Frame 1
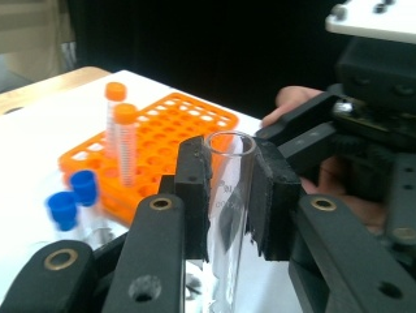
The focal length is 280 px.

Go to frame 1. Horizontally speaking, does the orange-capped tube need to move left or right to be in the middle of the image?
right
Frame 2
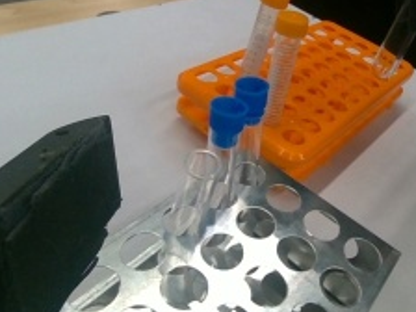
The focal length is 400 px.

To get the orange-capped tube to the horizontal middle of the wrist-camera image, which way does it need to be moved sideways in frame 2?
left
